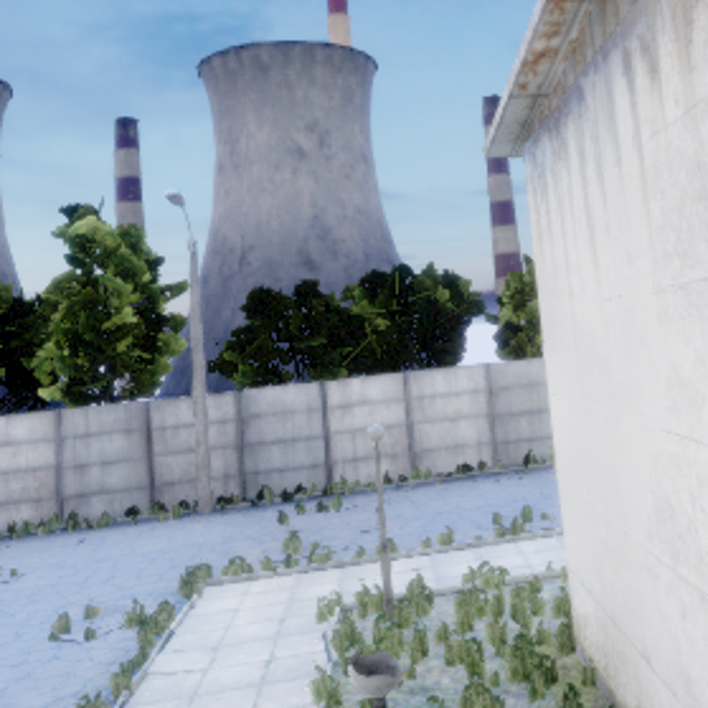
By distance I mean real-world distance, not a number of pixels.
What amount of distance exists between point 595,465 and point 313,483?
19.5 meters

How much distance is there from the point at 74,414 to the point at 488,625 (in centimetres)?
1943

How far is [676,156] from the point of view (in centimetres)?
642

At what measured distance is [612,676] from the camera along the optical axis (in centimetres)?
1091

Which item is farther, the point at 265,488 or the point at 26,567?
the point at 265,488

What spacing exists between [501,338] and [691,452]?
27006 mm

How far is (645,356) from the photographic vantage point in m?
7.93

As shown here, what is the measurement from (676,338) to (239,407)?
23.7 meters

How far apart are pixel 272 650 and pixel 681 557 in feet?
30.9

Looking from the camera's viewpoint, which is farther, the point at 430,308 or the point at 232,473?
the point at 430,308

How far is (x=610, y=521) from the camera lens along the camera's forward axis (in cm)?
1011

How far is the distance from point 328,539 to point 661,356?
16518 millimetres

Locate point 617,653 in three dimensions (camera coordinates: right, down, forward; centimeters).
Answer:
(338, 365, 1051)

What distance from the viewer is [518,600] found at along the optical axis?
15677 millimetres

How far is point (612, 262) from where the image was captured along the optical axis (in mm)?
8648

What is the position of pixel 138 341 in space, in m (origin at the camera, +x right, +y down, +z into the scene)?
(-7.32, -0.77, 31.14)

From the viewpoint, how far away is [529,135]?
12.3 meters

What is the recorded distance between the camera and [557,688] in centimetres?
1209

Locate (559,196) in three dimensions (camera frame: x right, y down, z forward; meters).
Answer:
(2.87, -2.18, 10.75)

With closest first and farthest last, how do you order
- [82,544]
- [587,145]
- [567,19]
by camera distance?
[567,19], [587,145], [82,544]

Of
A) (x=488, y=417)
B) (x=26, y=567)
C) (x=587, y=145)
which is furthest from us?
(x=488, y=417)

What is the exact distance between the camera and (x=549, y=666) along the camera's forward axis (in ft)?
42.2

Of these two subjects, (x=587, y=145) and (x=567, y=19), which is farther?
(x=587, y=145)
